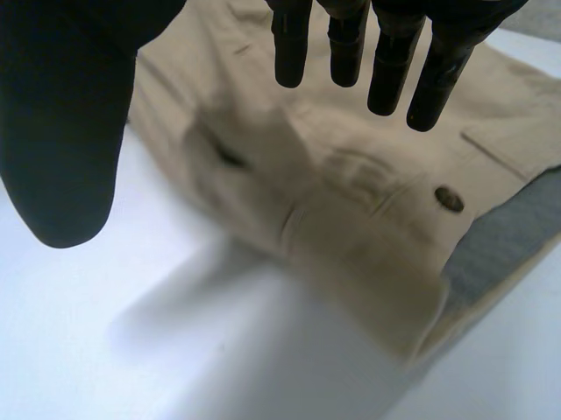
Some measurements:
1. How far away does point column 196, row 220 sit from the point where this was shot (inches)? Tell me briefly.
About 13.4 inches from the camera.
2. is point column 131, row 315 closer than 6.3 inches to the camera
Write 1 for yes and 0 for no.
0
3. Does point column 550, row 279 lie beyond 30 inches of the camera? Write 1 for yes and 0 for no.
0
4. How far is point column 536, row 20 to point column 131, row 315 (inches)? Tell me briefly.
Estimated: 29.2 inches.
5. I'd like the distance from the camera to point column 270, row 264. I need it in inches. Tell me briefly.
Roughly 12.4 inches from the viewpoint.
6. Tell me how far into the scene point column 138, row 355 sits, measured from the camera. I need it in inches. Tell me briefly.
It's about 10.5 inches away.
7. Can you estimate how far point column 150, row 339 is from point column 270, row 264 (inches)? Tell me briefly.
Roughly 4.6 inches in a straight line.
